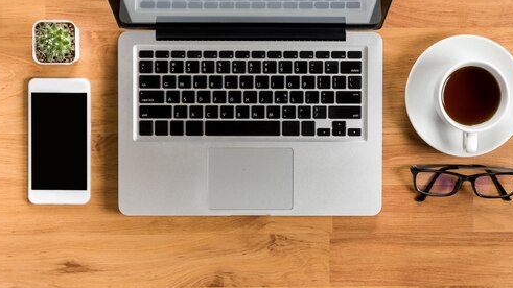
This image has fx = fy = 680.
Measured from the camera, the white smartphone seen at (59, 141) is 85.9 centimeters away.
The vector from the eyeglasses seen at (455, 181) to the laptop keyboard seen at (251, 93) has a length of 28.3 centimeters.
The z-distance from the camera to the laptop keyboard seen at (251, 93) is 84.1 centimeters.
The z-distance from the camera to the laptop seen at (250, 87) is 84.1 centimeters.
The eyeglasses seen at (455, 181) has a depth from the camera of 87.1 centimeters.
The white saucer seen at (430, 77) sits 84.9 centimeters from the camera.
